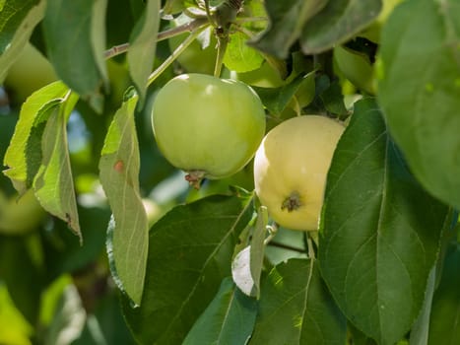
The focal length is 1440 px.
### Could you work out the distance between the green leaf at pixel column 125, row 201 and the green apple at pixel column 208, row 125 in mm?
Roughly 55 millimeters.

### Before the grasp: does the green apple at pixel column 208, row 125 fit within a 100 millimeters grip aperture?
Yes.

### Report the longest visible dimension of the green leaf at pixel column 125, row 201. In mm, please.
Roughly 98 millimeters.

### How far away does the green apple at pixel column 208, row 125 sit from the point where this was shot in mm?
Roughly 681 millimeters.

